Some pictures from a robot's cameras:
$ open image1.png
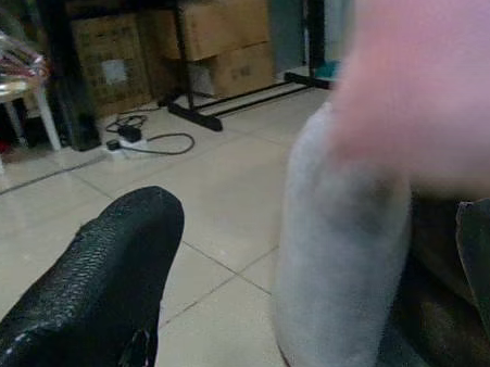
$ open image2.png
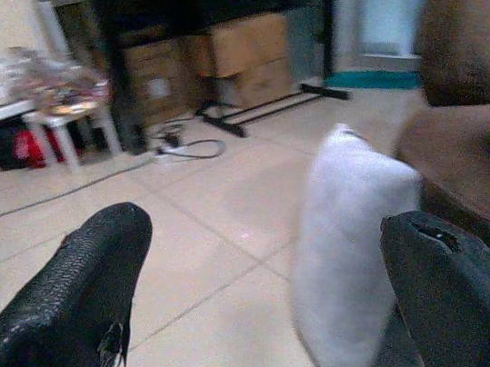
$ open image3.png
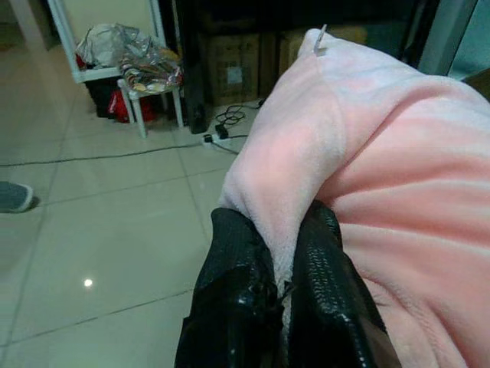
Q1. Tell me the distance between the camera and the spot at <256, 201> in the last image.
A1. About 76 millimeters.

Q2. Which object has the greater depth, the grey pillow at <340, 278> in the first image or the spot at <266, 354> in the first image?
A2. The spot at <266, 354> in the first image sits farther back.

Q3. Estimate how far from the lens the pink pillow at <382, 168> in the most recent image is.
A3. Roughly 96 millimeters from the viewpoint.

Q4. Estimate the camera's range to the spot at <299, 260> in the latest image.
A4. 64 millimeters, roughly.

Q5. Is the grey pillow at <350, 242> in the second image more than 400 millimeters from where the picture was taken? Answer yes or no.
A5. Yes

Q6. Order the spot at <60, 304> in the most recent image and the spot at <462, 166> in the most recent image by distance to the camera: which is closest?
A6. Going with the spot at <462, 166> in the most recent image.

